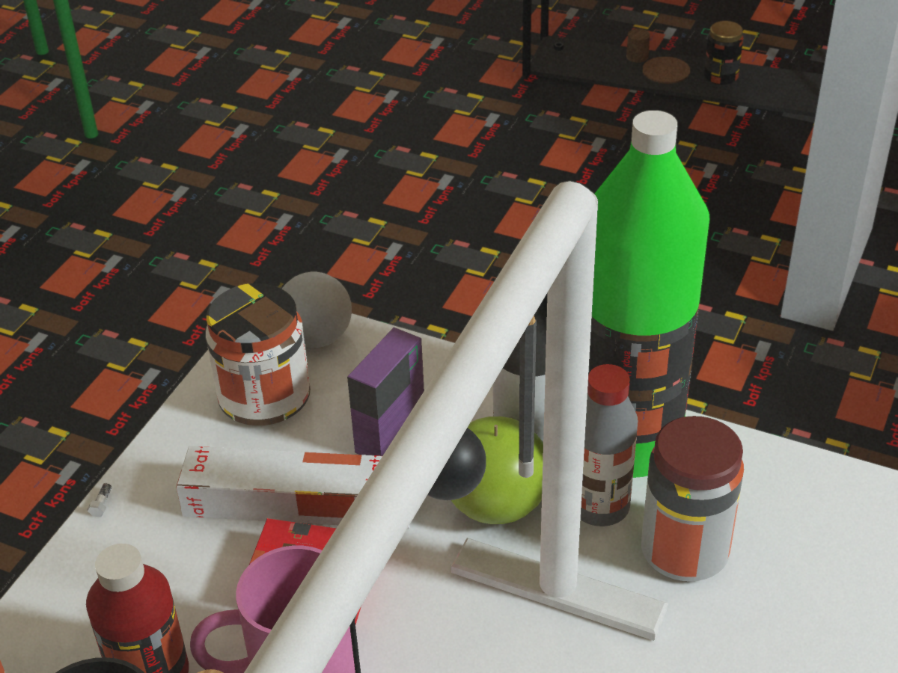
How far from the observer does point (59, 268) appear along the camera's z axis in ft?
8.896

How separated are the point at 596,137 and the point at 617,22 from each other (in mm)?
468

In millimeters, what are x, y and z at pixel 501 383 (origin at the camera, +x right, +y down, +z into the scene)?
(41, 36, 1125)

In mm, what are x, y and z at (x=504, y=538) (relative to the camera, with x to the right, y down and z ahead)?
(43, 156, 1116)

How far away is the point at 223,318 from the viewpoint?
1164 mm

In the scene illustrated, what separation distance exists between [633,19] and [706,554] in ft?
8.061

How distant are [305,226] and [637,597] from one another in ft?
5.992

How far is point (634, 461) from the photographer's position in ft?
3.608

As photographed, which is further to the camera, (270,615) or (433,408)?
(270,615)

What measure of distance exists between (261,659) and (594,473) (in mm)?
529

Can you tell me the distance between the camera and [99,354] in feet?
8.314

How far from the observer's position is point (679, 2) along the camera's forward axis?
11.090 ft

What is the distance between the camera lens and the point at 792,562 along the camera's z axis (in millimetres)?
1091

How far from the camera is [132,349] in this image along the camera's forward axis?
2.541 meters

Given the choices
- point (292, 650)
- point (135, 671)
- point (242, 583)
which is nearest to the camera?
point (292, 650)

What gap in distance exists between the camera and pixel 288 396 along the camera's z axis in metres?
1.194

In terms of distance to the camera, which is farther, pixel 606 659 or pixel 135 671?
pixel 606 659

